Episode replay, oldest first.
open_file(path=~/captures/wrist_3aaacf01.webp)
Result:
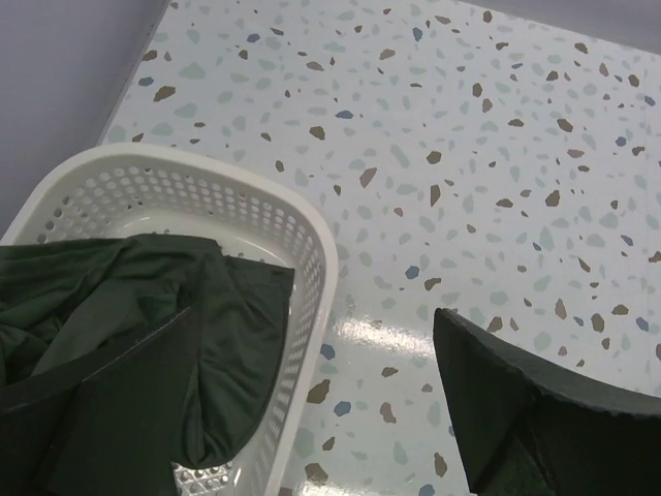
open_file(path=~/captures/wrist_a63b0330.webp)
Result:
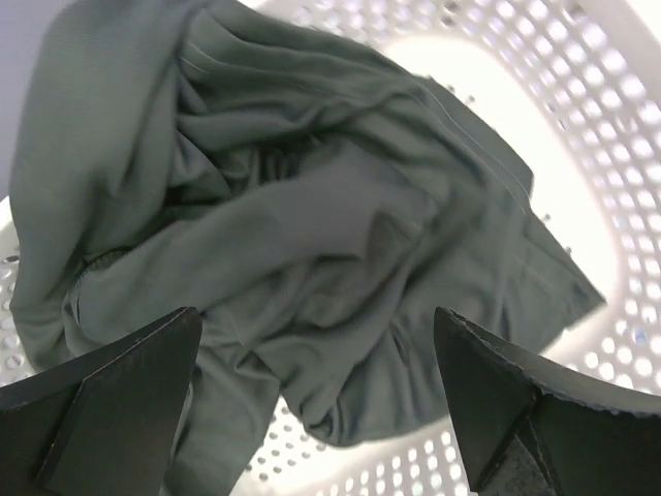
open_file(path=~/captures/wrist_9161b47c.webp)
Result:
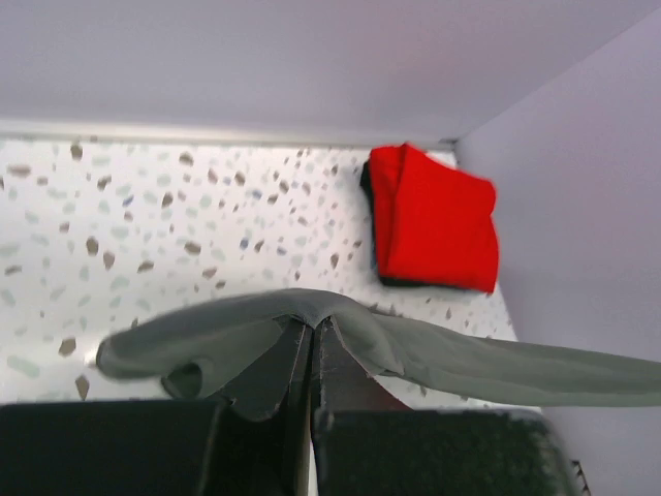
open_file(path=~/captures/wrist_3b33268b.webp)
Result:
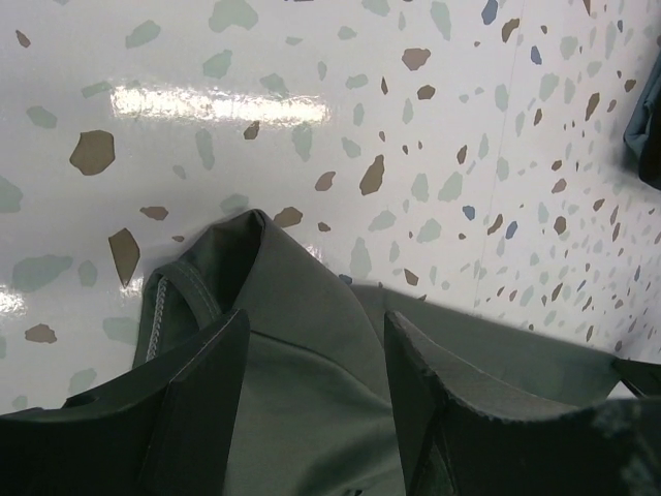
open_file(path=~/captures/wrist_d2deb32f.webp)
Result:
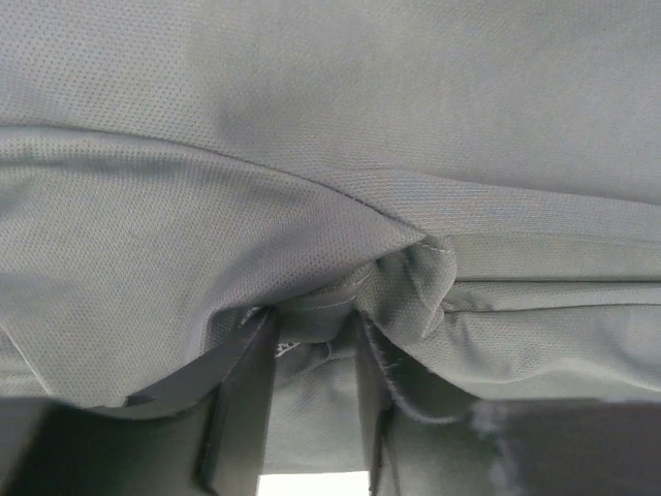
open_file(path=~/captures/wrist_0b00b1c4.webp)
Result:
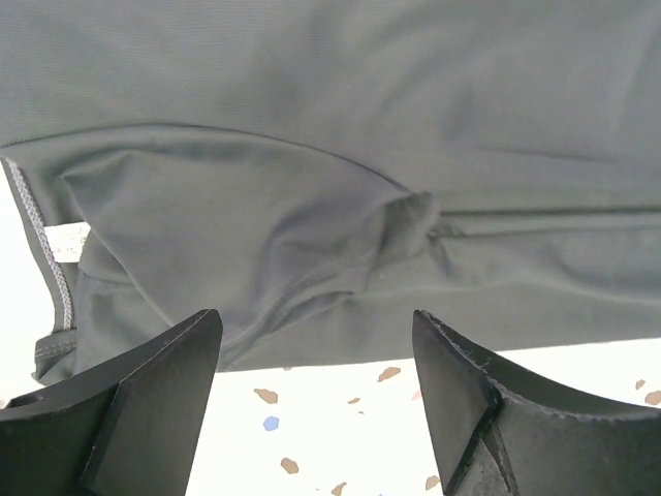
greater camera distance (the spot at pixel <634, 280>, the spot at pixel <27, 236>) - The spot at pixel <634, 280>.
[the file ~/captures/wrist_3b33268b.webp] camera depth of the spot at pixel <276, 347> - 7.8 in.
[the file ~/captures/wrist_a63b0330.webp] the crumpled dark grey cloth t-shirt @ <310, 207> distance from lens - 7.1 in.
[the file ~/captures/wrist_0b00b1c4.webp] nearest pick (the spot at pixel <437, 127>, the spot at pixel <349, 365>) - The spot at pixel <437, 127>.
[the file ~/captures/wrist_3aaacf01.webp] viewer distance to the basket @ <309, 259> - 13.7 in.
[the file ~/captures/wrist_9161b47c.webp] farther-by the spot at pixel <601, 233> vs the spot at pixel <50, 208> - 11.4 in.
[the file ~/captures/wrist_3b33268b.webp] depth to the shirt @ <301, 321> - 7.8 in.
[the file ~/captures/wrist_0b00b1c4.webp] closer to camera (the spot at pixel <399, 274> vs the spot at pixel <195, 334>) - The spot at pixel <195, 334>.
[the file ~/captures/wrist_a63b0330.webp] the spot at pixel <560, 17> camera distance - 6.0 in.
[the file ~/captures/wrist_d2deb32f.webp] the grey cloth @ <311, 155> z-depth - 5.7 in.
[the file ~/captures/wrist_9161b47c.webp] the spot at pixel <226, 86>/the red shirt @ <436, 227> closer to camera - The spot at pixel <226, 86>.
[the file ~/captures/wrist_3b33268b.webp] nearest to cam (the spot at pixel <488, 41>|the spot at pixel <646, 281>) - The spot at pixel <488, 41>.
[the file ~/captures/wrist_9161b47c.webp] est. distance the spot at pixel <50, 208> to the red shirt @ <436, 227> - 20.5 in.
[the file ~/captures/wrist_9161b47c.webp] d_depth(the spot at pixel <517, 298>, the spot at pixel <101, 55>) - 18.2 in.
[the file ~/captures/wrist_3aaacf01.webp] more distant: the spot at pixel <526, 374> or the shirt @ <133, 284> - The shirt @ <133, 284>.
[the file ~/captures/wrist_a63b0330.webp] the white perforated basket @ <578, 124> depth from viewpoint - 7.2 in.
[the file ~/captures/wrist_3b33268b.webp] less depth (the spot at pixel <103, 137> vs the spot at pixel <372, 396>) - The spot at pixel <103, 137>.
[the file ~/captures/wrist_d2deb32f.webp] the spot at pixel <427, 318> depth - 6.5 in.
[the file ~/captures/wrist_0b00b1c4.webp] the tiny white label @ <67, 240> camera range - 8.4 in.
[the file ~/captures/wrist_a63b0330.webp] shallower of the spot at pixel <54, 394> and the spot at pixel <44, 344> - The spot at pixel <54, 394>.
